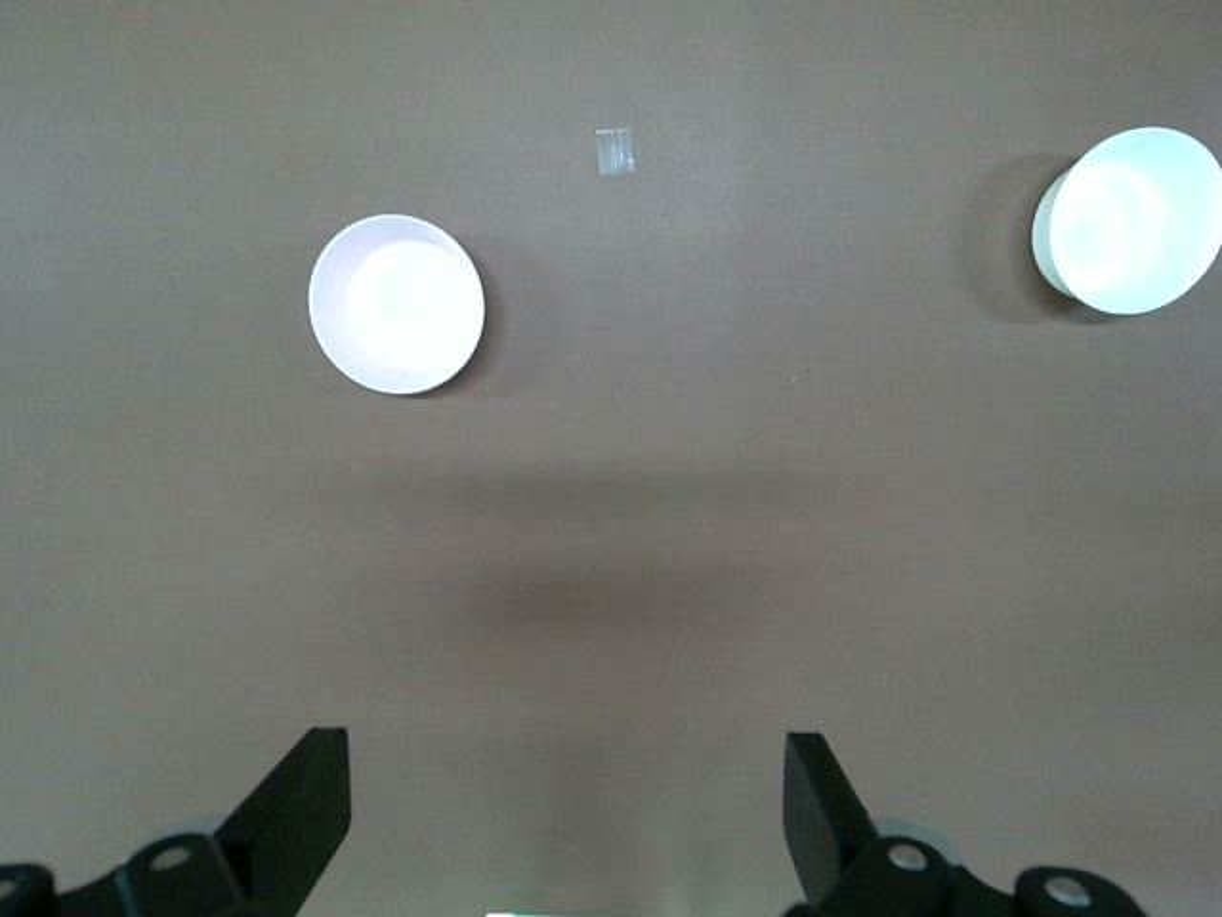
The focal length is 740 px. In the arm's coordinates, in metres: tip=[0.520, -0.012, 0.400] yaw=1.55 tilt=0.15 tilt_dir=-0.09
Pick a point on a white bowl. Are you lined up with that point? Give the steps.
White bowl: at (396, 295)
Spot straight below the gripper: (608, 421)
Error right in the picture ≈ -0.154 m
Error up in the picture ≈ 0.097 m
Picture right, in the arm's axes = (cos(yaw), sin(yaw)) = (cos(1.55), sin(1.55)) = (0.021, 1.000)
Picture up, in the arm's axes = (-sin(yaw), cos(yaw)) = (-1.000, 0.021)
Move = error right × picture right + error up × picture up = -0.154 × (0.021, 1.000) + 0.097 × (-1.000, 0.021) = (-0.100, -0.152) m
New position = tip + move = (0.520, -0.012) + (-0.100, -0.152) = (0.420, -0.164) m
Length of the move = √((-0.100)² + (-0.152)²) = 0.182 m
Lined up (within 0.02 m)? 0.182 ≥ 0.02, so no
